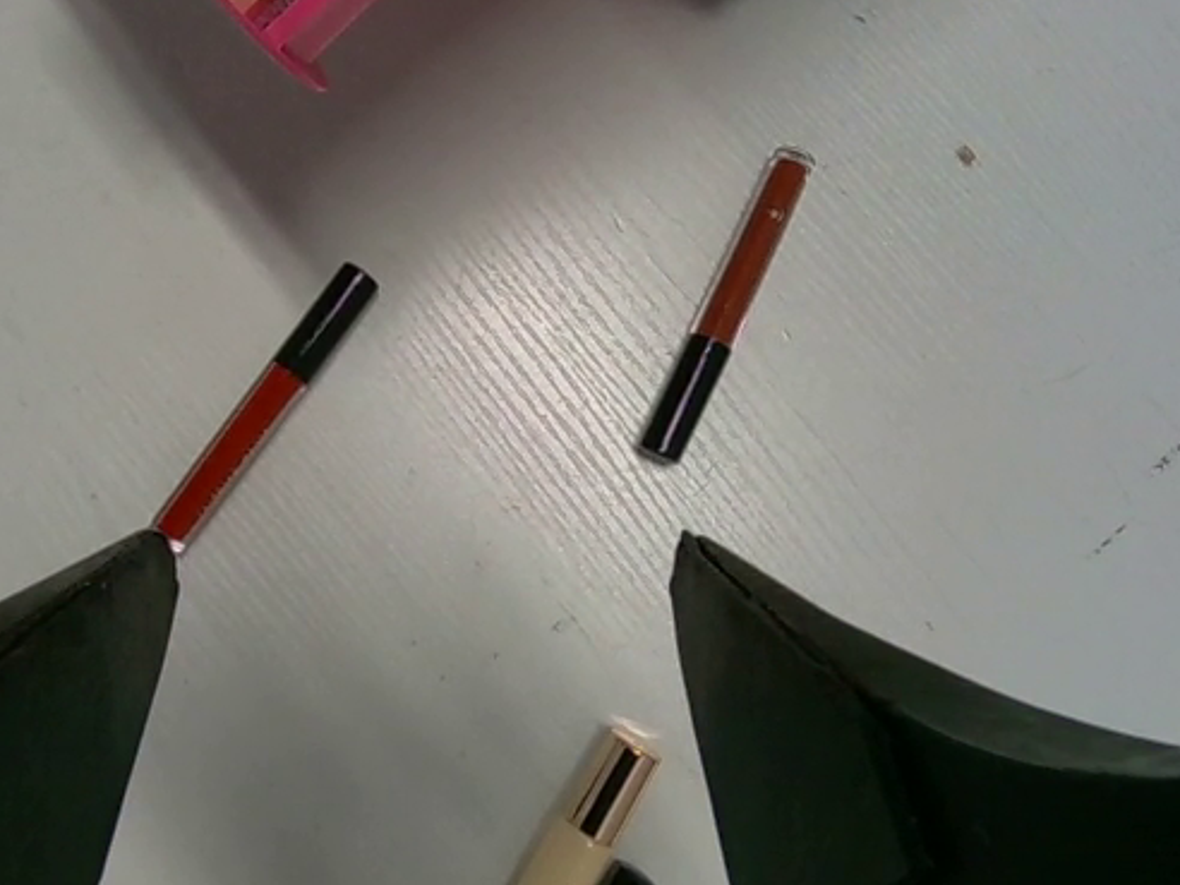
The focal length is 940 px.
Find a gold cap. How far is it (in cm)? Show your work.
Pixel: (622, 763)
Edges: (585, 833), (638, 736)
Apparent span = √((638 − 585)² + (833 − 736)²) = 111 px
Actual span ≈ 3.2 cm
Distance from the camera = focal length × actual span / apparent span = 940 × 3.2 / 111 = 27.1 cm
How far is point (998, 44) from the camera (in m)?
0.30
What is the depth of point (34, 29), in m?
0.31
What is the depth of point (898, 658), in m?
0.10
